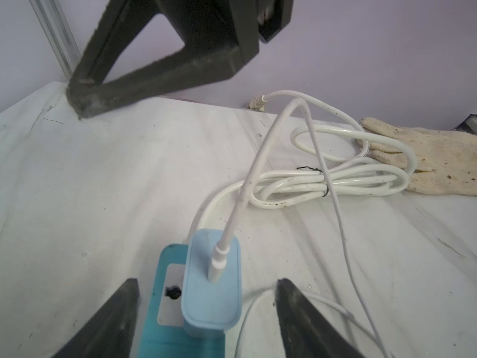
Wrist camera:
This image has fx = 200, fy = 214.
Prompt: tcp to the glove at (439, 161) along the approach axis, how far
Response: about 17.8 centimeters

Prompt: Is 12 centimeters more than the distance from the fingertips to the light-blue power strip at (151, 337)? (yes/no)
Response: yes

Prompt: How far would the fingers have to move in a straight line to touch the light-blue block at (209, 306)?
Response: about 0.7 centimeters

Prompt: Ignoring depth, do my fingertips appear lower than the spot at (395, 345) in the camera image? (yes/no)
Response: no

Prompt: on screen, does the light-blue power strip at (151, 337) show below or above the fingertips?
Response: below

